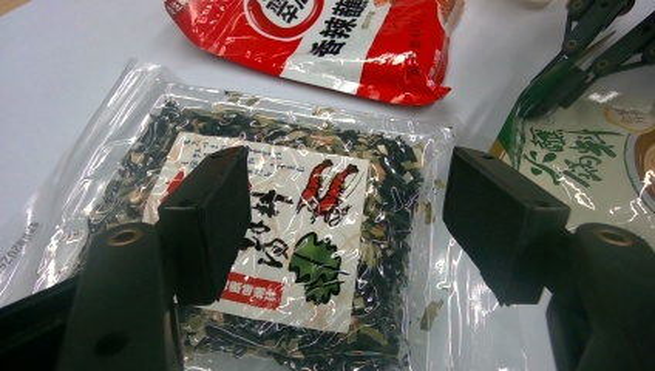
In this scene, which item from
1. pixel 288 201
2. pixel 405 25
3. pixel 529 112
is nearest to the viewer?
pixel 288 201

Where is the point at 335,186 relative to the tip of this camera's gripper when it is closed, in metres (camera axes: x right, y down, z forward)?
(0.000, 0.005, 0.086)

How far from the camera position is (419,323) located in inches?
6.48

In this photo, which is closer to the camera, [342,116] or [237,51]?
[342,116]

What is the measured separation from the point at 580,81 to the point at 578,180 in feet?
0.20

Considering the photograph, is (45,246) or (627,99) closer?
(45,246)

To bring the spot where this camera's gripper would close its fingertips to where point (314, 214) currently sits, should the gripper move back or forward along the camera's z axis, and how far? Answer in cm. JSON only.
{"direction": "forward", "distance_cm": 7.7}

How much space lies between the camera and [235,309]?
15.9cm

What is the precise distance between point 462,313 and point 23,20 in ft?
1.27

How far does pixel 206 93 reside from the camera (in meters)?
0.23

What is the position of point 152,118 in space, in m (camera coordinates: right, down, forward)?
(-0.114, -0.044, 0.216)

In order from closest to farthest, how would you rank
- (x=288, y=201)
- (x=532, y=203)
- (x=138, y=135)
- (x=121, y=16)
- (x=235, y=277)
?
(x=532, y=203), (x=235, y=277), (x=288, y=201), (x=138, y=135), (x=121, y=16)

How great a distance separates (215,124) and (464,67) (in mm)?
192

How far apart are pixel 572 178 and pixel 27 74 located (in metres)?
0.39

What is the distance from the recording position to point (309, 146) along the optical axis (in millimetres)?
208

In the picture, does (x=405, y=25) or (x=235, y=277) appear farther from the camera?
(x=405, y=25)

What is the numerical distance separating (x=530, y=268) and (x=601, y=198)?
18.3 centimetres

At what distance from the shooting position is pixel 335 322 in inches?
6.19

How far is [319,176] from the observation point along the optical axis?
0.20 m

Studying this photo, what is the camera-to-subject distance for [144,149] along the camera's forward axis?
204 mm

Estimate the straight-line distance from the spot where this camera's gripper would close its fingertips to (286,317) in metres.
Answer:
0.09

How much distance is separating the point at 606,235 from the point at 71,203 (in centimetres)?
23.6

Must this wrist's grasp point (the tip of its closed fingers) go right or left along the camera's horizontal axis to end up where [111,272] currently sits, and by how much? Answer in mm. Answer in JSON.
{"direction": "left", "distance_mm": 45}

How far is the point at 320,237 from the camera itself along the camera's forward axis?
0.584 ft

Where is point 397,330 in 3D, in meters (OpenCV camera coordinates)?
(0.034, 0.069, 0.161)

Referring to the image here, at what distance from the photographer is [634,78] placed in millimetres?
255

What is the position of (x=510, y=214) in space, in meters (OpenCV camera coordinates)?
(0.044, 0.007, 0.079)
